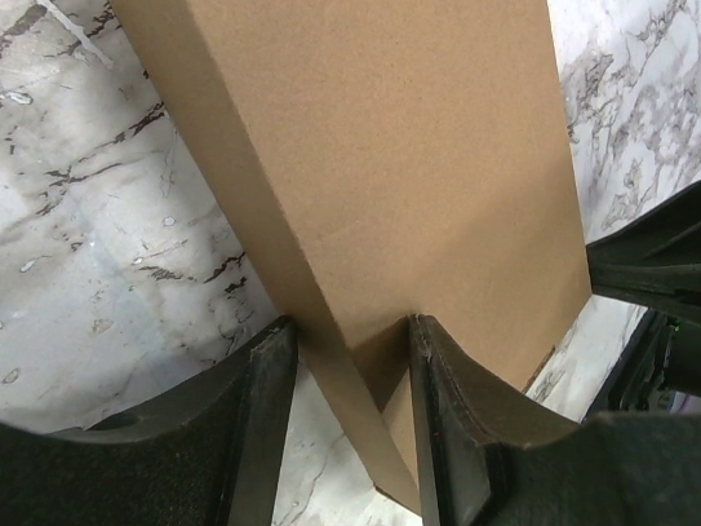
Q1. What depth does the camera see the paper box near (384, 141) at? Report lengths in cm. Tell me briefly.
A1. The depth is 12.8 centimeters.

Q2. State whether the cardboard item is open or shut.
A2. It looks shut

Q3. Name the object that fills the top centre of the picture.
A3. A brown cardboard box

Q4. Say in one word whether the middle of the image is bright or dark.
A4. Bright

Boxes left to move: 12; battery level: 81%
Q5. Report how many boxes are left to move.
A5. There are 12 boxes left to move.

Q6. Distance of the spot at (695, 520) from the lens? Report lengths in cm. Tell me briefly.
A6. Roughly 2.9 centimeters from the viewpoint.

